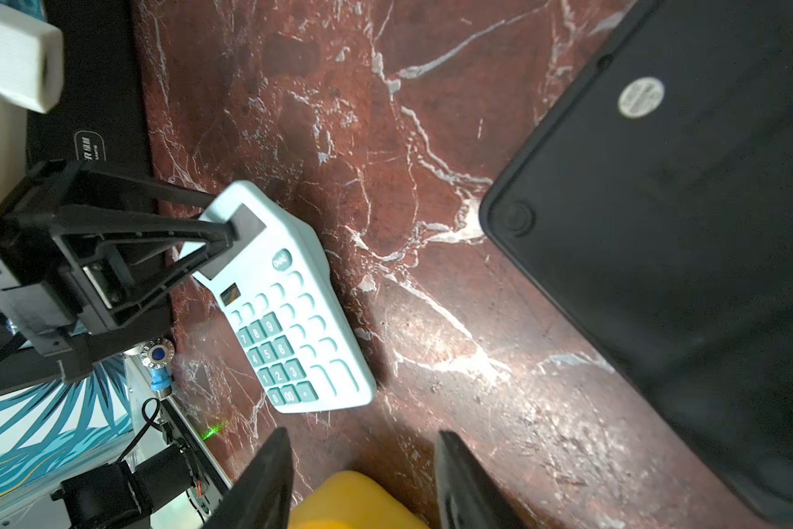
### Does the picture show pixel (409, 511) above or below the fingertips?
Below.

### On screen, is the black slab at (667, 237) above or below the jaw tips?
Above.

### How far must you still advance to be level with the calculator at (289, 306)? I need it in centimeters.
Roughly 10.0 centimeters.

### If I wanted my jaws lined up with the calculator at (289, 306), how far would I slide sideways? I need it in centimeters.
Left by 4.6 centimeters.

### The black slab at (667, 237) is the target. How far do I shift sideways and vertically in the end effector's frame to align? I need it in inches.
Right by 3.2 inches, then up by 2.3 inches.

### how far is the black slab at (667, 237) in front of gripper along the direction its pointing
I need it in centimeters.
Roughly 1.7 centimeters.

